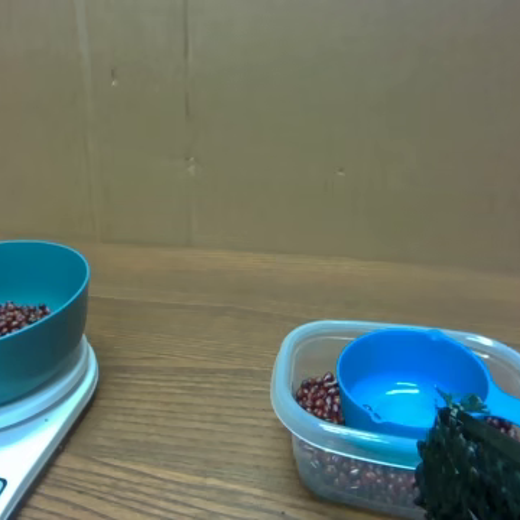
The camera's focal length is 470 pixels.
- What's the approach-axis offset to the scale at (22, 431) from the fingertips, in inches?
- 6.6 inches.
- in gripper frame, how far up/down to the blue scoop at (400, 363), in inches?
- 5.2 inches down.
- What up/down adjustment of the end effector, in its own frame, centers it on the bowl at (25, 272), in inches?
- 4.5 inches down.
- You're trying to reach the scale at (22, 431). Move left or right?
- Left.
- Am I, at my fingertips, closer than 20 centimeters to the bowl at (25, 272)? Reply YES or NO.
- NO.
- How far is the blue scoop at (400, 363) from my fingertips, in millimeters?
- 273 millimeters.
